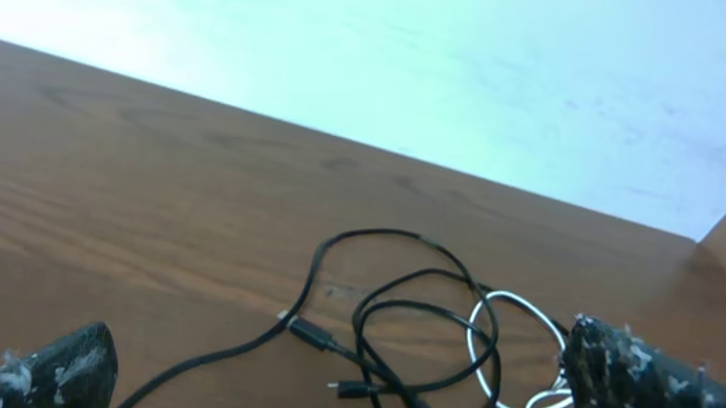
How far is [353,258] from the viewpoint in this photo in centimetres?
40.2

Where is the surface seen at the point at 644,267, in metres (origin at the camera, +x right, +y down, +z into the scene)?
(0.344, 0.077, 0.574)

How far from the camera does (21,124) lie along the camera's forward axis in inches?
16.16

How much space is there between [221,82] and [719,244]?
73.3 centimetres

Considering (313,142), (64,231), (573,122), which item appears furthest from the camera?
(573,122)

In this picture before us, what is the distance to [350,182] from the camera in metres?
0.52

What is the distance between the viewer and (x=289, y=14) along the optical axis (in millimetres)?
532

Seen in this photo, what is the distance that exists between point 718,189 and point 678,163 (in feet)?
0.26

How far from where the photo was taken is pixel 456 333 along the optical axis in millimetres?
363

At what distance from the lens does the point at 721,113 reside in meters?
0.61

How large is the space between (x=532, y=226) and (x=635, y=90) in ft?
0.72

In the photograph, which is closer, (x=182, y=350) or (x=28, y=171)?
(x=182, y=350)

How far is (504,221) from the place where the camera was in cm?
55.9

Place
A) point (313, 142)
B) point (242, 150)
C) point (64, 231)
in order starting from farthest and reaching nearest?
point (313, 142) → point (242, 150) → point (64, 231)

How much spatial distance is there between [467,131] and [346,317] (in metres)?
0.36

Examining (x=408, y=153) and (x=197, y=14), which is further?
(x=408, y=153)

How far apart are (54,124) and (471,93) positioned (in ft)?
1.57

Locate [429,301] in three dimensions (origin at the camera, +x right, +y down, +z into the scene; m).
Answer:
(0.056, 0.083, 0.385)

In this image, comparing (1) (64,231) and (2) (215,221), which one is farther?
(2) (215,221)

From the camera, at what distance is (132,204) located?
368mm

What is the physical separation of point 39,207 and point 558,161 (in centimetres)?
61.0

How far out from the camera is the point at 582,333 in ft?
0.30

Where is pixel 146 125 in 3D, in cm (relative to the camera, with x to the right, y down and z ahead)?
(-24.0, -8.7, 48.1)
